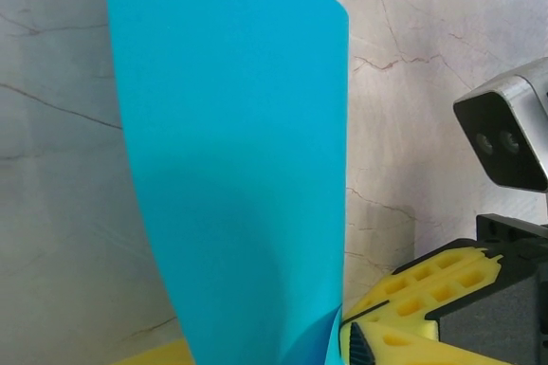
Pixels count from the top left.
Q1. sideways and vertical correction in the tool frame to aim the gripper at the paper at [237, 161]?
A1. 1.4cm left, 4.4cm up

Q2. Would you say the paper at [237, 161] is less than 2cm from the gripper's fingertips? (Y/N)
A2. N

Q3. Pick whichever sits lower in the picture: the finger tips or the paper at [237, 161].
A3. the finger tips

